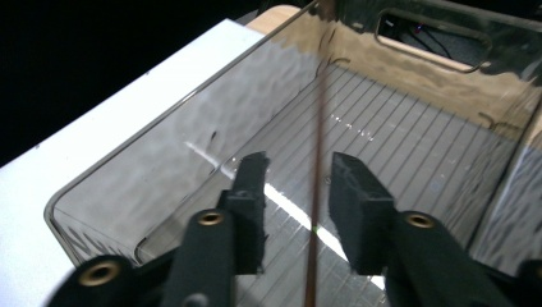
the thin brown chopstick at (320, 127) depth from viewpoint: 9.2 inches.
pixel (317, 252) depth estimate: 6.9 inches.
the ribbed bin floor at (395, 154) depth estimate: 8.4 inches.
pixel (404, 182)/pixel (49, 27) closer to camera: Pixel (404, 182).
pixel (477, 223) camera depth: 3.8 inches.
depth of pixel (209, 206): 8.0 inches.
deeper object, pixel (90, 134) vs pixel (37, 221): Pixel (90, 134).
estimated 3D distance, pixel (477, 223) to the thin brown chopstick at (320, 127): 5.8 inches.
